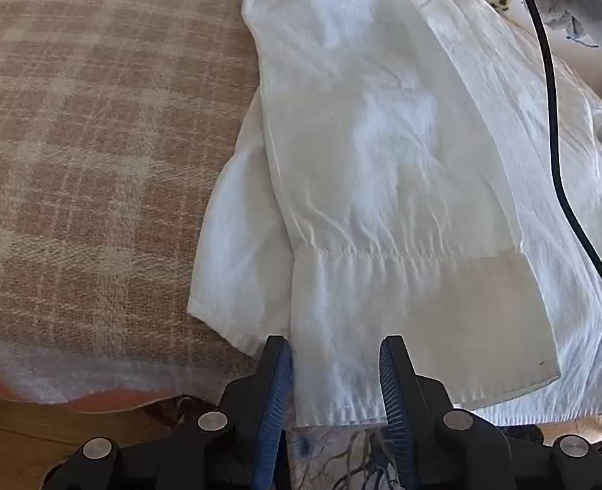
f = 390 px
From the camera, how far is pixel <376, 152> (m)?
It's roughly 0.177 metres from the lens.
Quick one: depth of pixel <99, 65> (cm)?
Roughly 15.7 centimetres from the viewpoint.
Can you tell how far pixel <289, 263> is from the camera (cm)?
I'd say 14.7 centimetres.
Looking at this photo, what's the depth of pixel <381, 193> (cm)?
Depth: 16.8 centimetres.
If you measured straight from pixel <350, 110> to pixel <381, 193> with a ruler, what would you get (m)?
0.048 metres
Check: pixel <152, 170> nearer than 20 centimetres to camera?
Yes.
